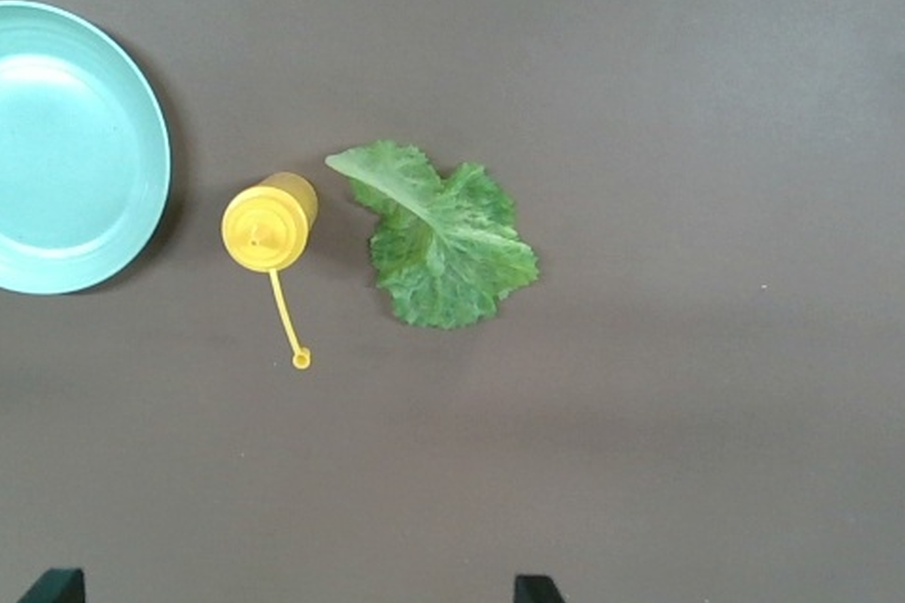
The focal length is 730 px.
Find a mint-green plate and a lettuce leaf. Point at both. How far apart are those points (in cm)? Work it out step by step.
Mint-green plate: pixel (23, 127), depth ~ 52.1 cm
Lettuce leaf: pixel (448, 254), depth ~ 53.1 cm
Gap in the image plane ~ 31.8 cm
Depth gap = 53.1 - 52.1 = 1.0 cm
Straight-line distance = sqrt(gap in the image plane**2 + depth gap**2) = sqrt(31.8**2 + 1.0**2) = 31.8 cm
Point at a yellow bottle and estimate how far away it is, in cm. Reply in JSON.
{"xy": [271, 216], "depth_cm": 39.1}
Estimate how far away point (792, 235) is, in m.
0.542
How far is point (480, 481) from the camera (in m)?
0.600
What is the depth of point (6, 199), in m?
0.534
